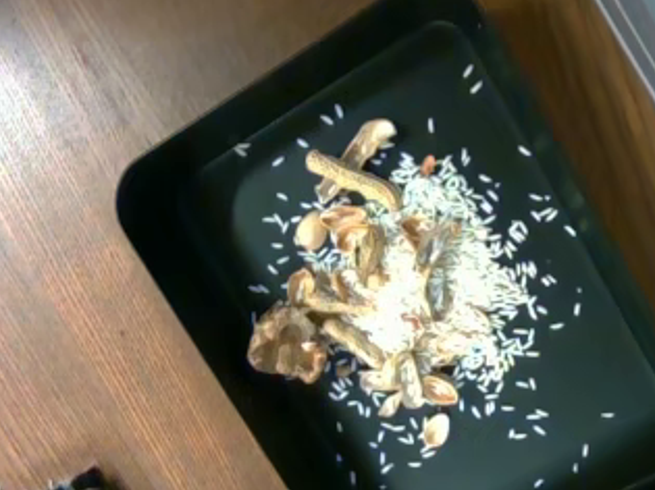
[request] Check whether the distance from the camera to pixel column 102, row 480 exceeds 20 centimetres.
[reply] yep
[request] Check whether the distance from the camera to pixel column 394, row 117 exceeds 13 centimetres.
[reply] yep
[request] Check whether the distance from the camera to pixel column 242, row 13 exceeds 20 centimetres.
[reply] yep
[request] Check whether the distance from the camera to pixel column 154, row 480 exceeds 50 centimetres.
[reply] nope
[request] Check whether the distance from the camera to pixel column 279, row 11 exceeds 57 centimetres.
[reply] nope
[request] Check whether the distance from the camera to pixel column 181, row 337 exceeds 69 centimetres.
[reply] nope
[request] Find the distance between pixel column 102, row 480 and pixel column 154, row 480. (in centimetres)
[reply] 3.1 centimetres
